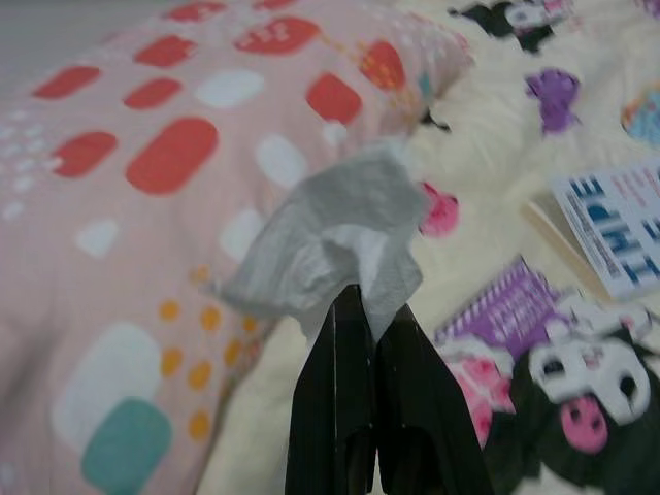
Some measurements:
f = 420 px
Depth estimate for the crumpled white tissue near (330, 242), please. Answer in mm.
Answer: 115mm
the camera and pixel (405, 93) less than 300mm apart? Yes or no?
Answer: no
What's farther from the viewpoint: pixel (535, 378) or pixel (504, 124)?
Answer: pixel (504, 124)
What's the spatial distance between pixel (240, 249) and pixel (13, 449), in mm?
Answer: 170mm
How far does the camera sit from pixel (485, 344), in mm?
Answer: 340mm
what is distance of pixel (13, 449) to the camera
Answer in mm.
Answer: 233mm
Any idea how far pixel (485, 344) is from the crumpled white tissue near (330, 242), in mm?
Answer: 271mm
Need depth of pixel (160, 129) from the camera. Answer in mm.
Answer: 317mm
